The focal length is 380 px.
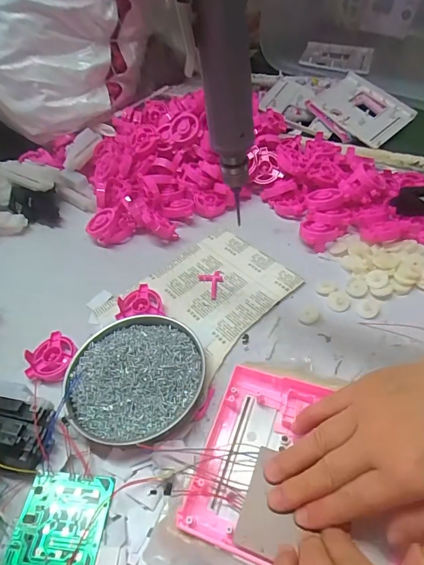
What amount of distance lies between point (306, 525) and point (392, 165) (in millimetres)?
497

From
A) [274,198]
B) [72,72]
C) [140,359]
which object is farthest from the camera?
[72,72]

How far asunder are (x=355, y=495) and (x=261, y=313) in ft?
0.71

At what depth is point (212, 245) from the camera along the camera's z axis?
509 millimetres

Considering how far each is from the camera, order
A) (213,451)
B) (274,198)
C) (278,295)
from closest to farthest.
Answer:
(213,451) → (278,295) → (274,198)

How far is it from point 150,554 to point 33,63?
66.2 centimetres

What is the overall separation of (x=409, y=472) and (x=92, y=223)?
46.7 cm

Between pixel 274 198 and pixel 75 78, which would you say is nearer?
pixel 274 198

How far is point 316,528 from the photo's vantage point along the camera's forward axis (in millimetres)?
252

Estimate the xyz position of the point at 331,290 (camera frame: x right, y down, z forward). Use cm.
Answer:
(13.5, 1.0, 43.3)

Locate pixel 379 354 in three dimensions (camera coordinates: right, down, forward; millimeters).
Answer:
(167, 72, 380)

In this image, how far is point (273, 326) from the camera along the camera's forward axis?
417 mm

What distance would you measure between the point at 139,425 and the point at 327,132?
53.9 cm

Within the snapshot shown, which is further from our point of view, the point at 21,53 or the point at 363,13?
the point at 363,13

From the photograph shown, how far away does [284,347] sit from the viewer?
398mm

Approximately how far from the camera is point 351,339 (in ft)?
1.30

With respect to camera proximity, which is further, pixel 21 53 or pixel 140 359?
pixel 21 53

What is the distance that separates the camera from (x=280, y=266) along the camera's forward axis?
0.47 m

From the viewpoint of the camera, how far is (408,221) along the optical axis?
1.573 feet

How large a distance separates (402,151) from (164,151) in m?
0.37

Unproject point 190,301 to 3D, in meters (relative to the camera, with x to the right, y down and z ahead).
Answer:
(-0.026, 0.023, 0.450)

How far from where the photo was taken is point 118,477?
1.078ft

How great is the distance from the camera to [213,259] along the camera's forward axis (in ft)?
1.61
